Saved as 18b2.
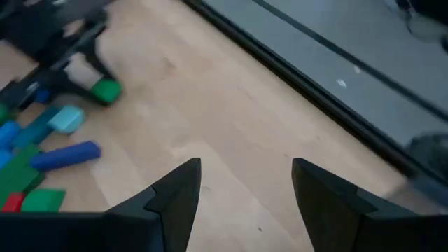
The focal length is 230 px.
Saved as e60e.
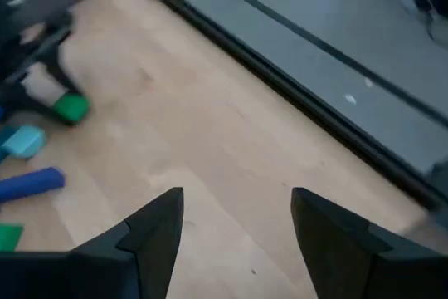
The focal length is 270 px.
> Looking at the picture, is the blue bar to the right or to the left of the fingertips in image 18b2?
Left.
